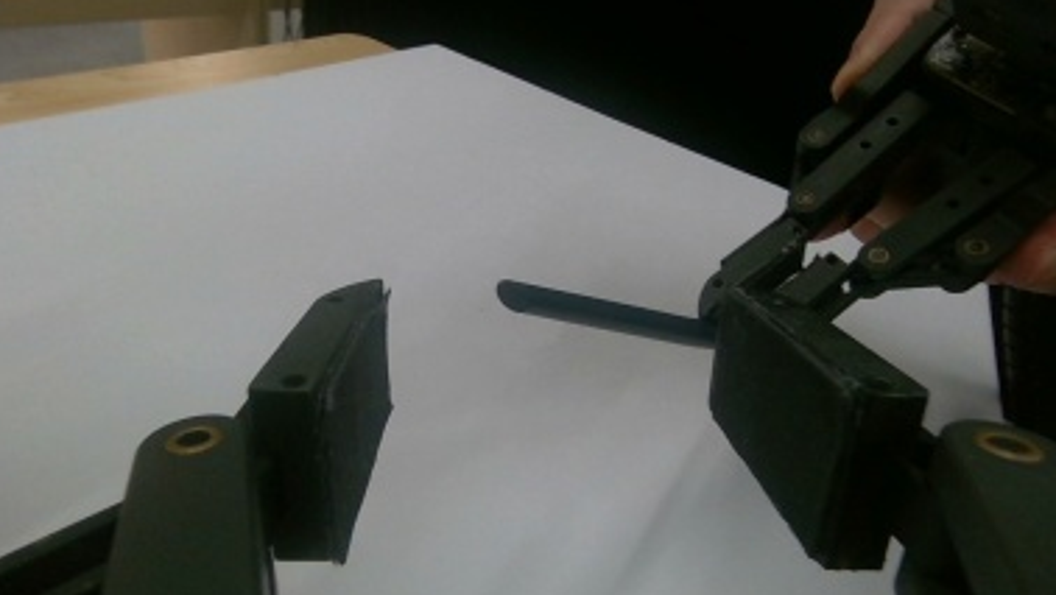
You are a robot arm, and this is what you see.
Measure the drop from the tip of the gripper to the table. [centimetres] The drop is 10.4 cm.
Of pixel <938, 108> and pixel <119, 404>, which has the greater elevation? Pixel <938, 108> is higher.
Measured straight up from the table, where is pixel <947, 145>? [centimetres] It's 12.8 cm up.
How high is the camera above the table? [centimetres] The camera is at 17.3 cm.
